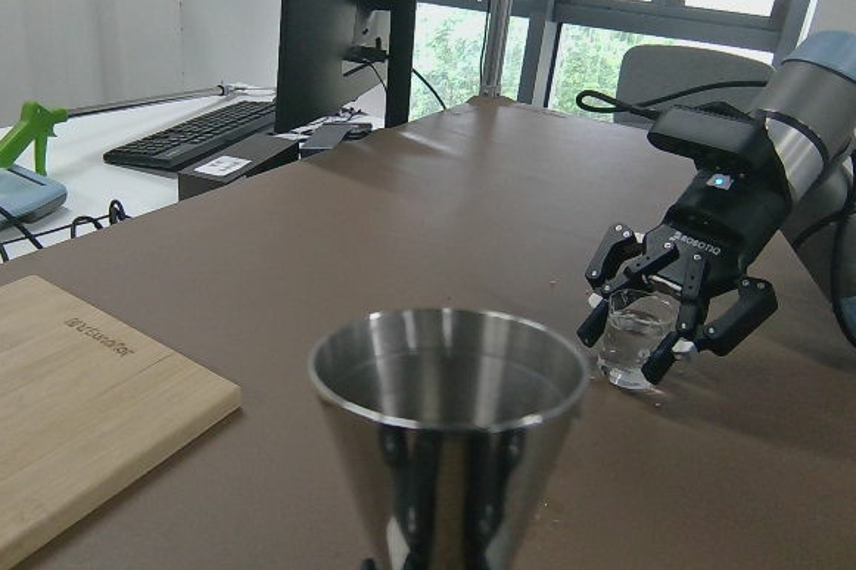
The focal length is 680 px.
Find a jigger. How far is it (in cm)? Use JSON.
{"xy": [451, 402], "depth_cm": 21.9}
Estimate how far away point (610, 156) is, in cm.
107.5
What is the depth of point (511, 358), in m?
0.22
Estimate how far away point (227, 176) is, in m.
0.96
